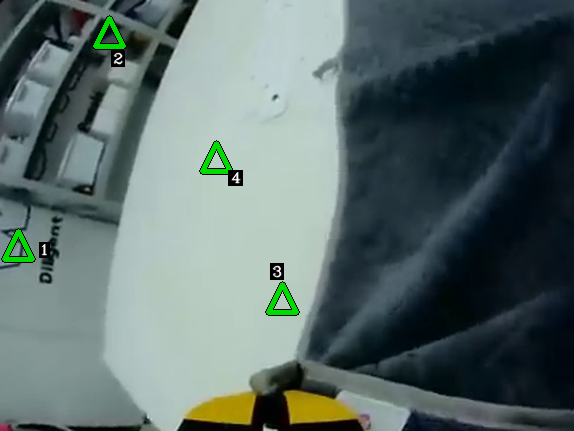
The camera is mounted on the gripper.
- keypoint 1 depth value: 1.543 m
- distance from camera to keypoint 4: 0.421 m
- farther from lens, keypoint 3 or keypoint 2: Keypoint 2
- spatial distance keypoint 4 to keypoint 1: 2.197 m
